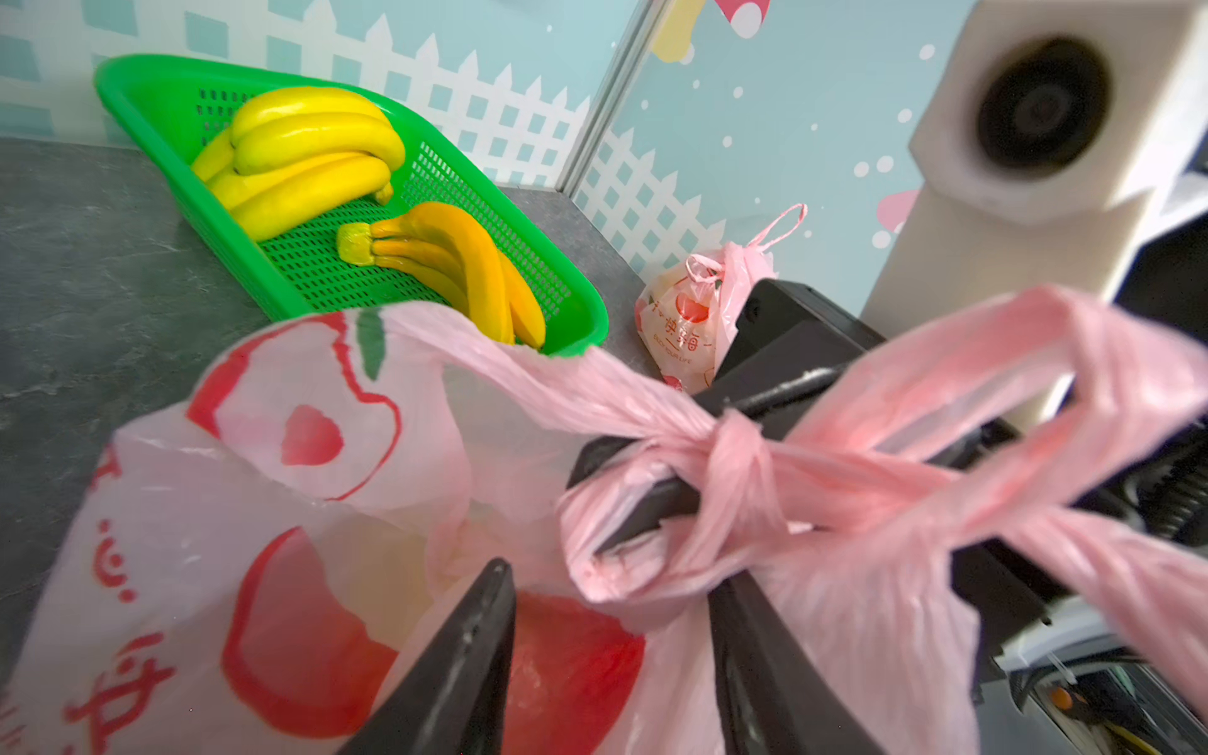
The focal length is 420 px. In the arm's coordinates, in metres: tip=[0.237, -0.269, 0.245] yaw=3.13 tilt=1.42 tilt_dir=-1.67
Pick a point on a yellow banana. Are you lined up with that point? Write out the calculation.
Yellow banana: at (296, 137)
Going straight down, the gripper lands at: (610, 604)
Gap right in the picture ~ -0.245 m
Gap up in the picture ~ 0.345 m
Picture right, in the arm's axes = (cos(yaw), sin(yaw)) = (cos(3.13), sin(3.13)) = (-1.000, 0.012)
Picture up, in the arm's axes = (-sin(yaw), cos(yaw)) = (-0.012, -1.000)
Move = gap right * picture right + gap up * picture up = -0.245 * (-1.000, 0.012) + 0.345 * (-0.012, -1.000) = (0.241, -0.348) m
New position = tip + move = (0.237, -0.269) + (0.241, -0.348) = (0.478, -0.617) m
Distance to move = sqrt(0.241**2 + (-0.348)**2) = 0.423 m
Lined up (within 0.02 m)? 0.423 >= 0.02, so no
